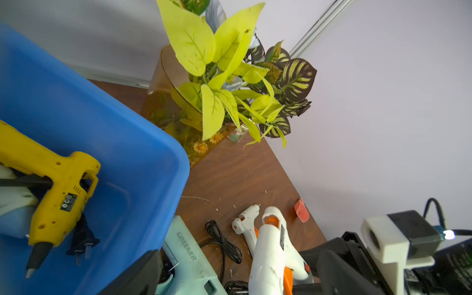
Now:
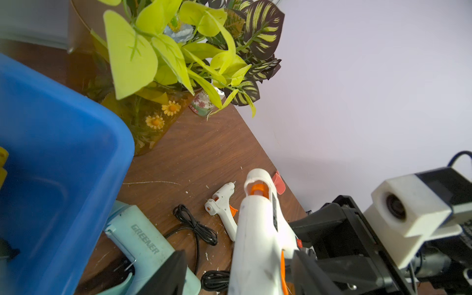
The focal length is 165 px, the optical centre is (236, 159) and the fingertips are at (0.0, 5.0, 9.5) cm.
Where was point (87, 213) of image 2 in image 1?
[158, 216]
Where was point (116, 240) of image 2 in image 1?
[164, 243]
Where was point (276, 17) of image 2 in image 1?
[309, 72]
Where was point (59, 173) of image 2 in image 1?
[128, 183]
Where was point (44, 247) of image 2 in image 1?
[113, 240]
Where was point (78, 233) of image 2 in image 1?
[153, 231]
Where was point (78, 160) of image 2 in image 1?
[144, 175]
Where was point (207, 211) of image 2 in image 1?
[233, 230]
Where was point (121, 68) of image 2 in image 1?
[207, 121]
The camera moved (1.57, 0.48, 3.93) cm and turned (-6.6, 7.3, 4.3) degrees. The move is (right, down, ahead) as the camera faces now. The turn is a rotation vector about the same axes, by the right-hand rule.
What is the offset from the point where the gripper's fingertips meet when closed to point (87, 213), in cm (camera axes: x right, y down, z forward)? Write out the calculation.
Match in image 1: (158, 216)
Lens distortion: small
Corrected for the turn = (158, 216) rotated by (6.6, -7.3, -4.3) degrees = (138, 205)
Disparity in x = 138 − 87 = 51 px
Pixels from centre = 138 − 236 = -98 px
Depth = (focal length × move right − pixels from centre × move ahead) ÷ disparity = (165 × 1.57 − (-98) × 3.93) ÷ 51 = (259.05 − (-385.14)) ÷ 51 = 644.19 ÷ 51 = 12.6 cm
Right of the camera ≈ -11.4 cm
Down from the camera ≈ 3.8 cm
Offset = (right, down, depth) − fingertips = (-11.4, 3.8, 12.6) − (0.0, 5.0, 9.5) = (-11.4, -1.2, 3.1) cm
Between the fingers? no
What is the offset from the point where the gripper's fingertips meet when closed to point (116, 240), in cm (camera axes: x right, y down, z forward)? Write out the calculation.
Match in image 1: (164, 243)
Lens distortion: small
Corrected for the turn = (164, 243) rotated by (6.6, -7.3, -4.3) degrees = (148, 231)
Disparity in x = 148 − 116 = 32 px
Pixels from centre = 148 − 236 = -88 px
Depth = (focal length × move right − pixels from centre × move ahead) ÷ disparity = (165 × 1.57 − (-88) × 3.93) ÷ 32 = (259.05 − (-345.84)) ÷ 32 = 604.89 ÷ 32 = 18.9 cm
Right of the camera ≈ -13.7 cm
Down from the camera ≈ 8.6 cm
Offset = (right, down, depth) − fingertips = (-13.7, 8.6, 18.9) − (0.0, 5.0, 9.5) = (-13.7, 3.6, 9.4) cm
Between the fingers? no
